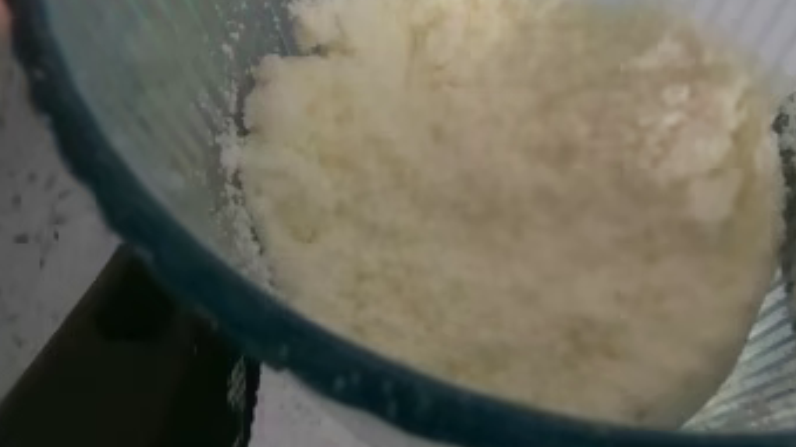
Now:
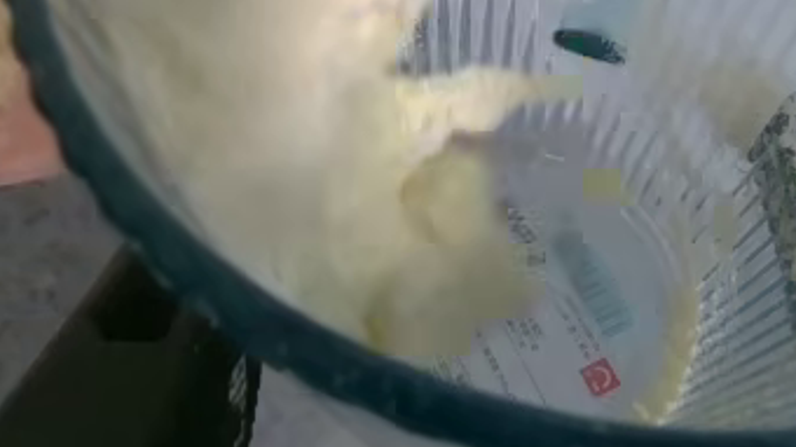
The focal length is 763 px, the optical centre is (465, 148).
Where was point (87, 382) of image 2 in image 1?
on the gripper
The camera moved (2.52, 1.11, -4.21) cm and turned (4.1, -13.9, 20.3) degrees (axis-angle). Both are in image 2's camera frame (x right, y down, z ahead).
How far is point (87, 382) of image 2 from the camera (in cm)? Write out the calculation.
In image 1: it moves with the camera, so can't triangulate
Depth ≈ 7.3 cm
